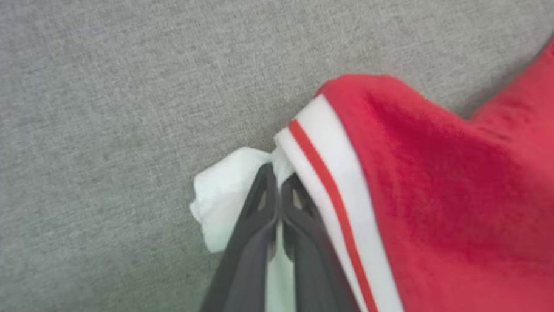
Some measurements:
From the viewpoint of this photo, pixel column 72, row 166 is 10.5cm away.
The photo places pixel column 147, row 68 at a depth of 11.0cm.
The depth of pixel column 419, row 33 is 12.5cm.
